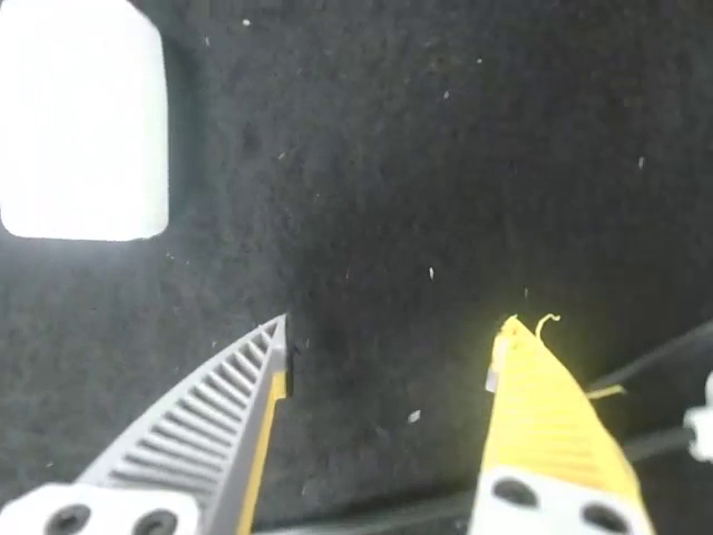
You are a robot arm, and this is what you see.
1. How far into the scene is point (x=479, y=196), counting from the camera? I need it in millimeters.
Approximately 131 millimeters.
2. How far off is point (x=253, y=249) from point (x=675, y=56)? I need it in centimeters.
Estimated: 11.7 centimeters.
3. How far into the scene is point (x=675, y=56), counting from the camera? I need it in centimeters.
12.6 centimeters.
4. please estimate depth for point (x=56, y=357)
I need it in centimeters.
It's roughly 13.7 centimeters from the lens.
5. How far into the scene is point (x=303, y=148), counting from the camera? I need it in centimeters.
I'd estimate 12.9 centimeters.
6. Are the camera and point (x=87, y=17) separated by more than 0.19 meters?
no
